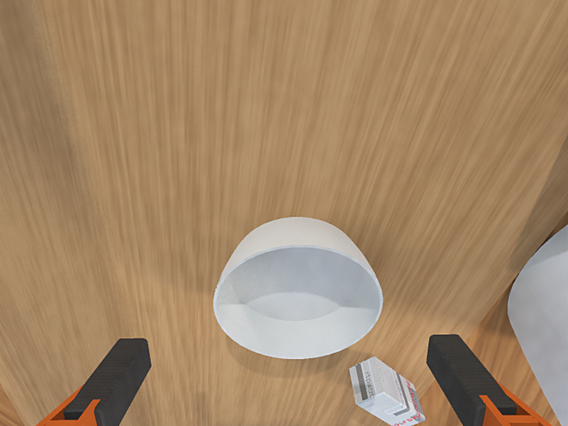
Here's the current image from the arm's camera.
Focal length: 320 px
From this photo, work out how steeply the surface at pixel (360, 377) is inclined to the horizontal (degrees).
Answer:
90
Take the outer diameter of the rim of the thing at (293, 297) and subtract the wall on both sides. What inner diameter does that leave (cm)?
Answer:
8
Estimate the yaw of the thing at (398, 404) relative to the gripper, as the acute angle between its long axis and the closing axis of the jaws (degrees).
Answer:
47
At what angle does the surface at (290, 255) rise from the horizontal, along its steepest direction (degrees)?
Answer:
0
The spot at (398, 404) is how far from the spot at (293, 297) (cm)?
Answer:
11
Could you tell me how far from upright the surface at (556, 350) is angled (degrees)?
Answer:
6
